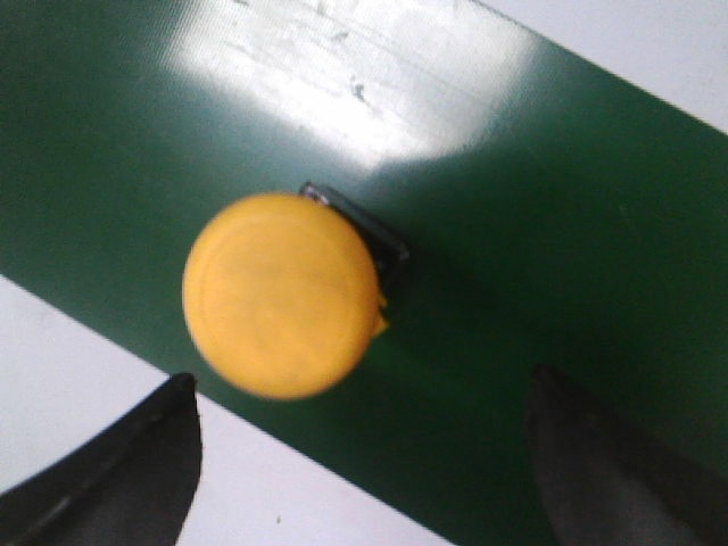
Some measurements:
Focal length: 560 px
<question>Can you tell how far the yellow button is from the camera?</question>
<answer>About 4.1 inches</answer>
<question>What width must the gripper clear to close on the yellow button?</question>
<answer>About 1.5 inches</answer>
